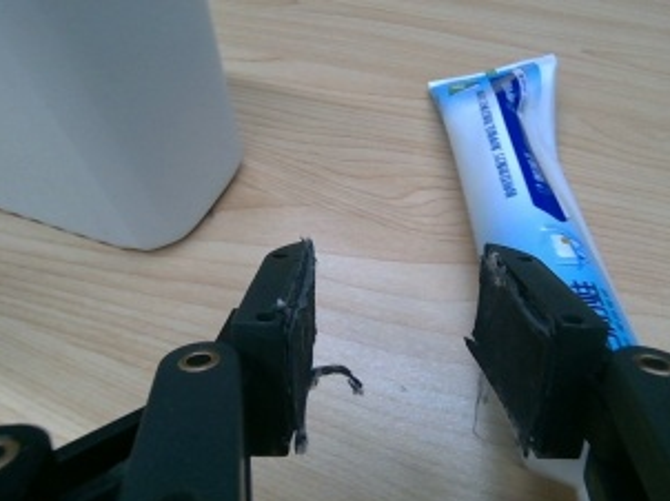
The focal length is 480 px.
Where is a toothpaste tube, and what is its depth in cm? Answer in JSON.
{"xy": [495, 105], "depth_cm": 18.8}
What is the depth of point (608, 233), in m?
0.186
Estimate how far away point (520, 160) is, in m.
0.164
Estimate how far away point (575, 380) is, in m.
0.075
